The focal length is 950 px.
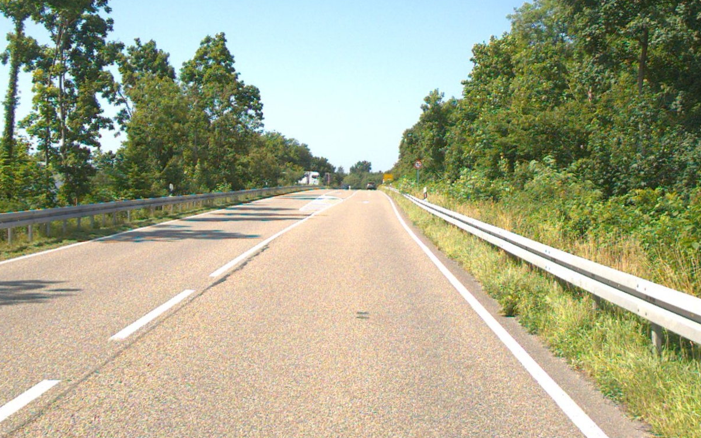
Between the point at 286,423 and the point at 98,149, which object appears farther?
the point at 98,149

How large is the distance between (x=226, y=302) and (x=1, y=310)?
2.64 m

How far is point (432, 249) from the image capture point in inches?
840

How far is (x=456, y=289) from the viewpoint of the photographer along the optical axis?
45.1ft

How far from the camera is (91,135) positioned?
40.6 m

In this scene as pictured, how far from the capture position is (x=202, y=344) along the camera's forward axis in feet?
29.5

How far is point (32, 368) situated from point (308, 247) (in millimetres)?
14079

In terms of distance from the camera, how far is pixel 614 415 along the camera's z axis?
20.6 ft

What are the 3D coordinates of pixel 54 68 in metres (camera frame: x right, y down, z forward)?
(-12.47, -6.09, 40.27)

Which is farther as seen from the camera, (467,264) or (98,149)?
(98,149)

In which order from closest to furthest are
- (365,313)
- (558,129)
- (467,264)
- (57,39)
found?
1. (365,313)
2. (467,264)
3. (558,129)
4. (57,39)

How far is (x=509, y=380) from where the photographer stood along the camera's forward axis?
7.50m

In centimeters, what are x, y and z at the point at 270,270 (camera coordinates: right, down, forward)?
(-137, 83, 1625)

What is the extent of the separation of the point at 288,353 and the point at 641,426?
3.45 meters

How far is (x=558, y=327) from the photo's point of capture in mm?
9396

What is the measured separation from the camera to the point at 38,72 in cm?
4033

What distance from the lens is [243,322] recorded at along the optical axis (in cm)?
1046

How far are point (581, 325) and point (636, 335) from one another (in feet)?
3.78

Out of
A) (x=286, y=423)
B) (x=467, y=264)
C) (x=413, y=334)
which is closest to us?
(x=286, y=423)

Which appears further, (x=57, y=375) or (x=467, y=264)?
(x=467, y=264)

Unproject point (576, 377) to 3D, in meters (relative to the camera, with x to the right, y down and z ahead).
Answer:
(1.84, 1.23, 7.68)

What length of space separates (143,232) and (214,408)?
70.1ft

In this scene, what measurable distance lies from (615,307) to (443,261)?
8.68 m
